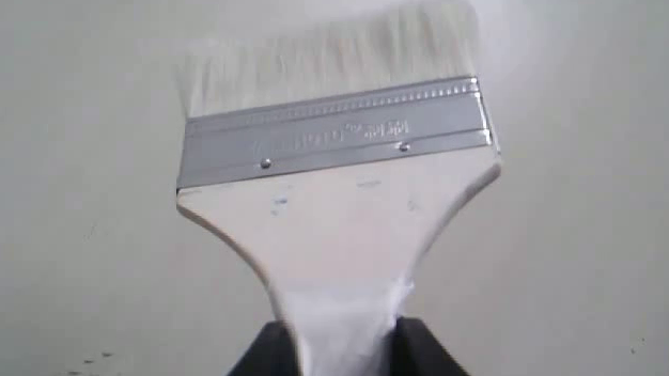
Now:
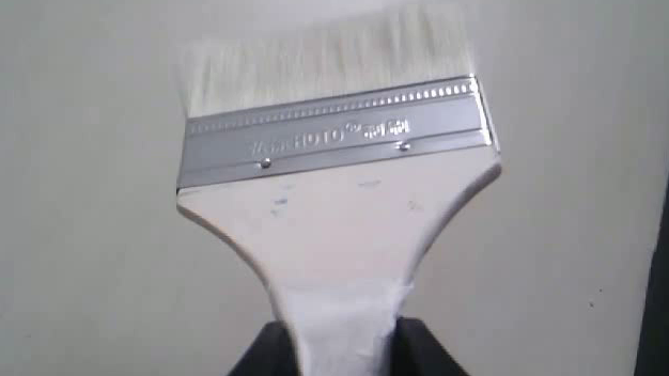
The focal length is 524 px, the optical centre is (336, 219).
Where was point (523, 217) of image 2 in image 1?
[585, 253]
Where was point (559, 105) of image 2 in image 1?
[637, 155]
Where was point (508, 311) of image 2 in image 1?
[555, 338]
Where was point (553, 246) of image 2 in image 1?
[607, 286]
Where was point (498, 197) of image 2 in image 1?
[566, 228]
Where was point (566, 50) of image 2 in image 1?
[653, 105]
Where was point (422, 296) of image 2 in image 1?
[481, 305]
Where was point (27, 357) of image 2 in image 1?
[122, 277]
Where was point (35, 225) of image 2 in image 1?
[152, 157]
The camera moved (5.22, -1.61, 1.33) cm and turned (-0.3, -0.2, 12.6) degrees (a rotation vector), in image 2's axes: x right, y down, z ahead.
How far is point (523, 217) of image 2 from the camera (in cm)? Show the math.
In image 1: (585, 253)
Lens distortion: small
With the camera's turn undone = (585, 253) rotated by (0.3, 0.2, -12.6) degrees = (588, 195)
Disparity in x = 588 - 523 = 65 px
Pixels from centre = 588 - 336 = 252 px
Depth = (focal length × move right - pixels from centre × move ahead) / disparity = (524 × 5.22 - 252 × 1.33) / 65 = (2735.28 - 335.16) / 65 = 2400.12 / 65 = 36.9 cm
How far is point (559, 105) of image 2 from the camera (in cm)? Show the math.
In image 1: (637, 155)
Lens distortion: small
With the camera's turn undone = (637, 155) rotated by (0.3, 0.2, -12.6) degrees = (618, 88)
Disparity in x = 618 - 559 = 59 px
Pixels from centre = 618 - 336 = 282 px
Depth = (focal length × move right - pixels from centre × move ahead) / disparity = (524 × 5.22 - 282 × 1.33) / 59 = (2735.28 - 375.06) / 59 = 2360.22 / 59 = 40.0 cm
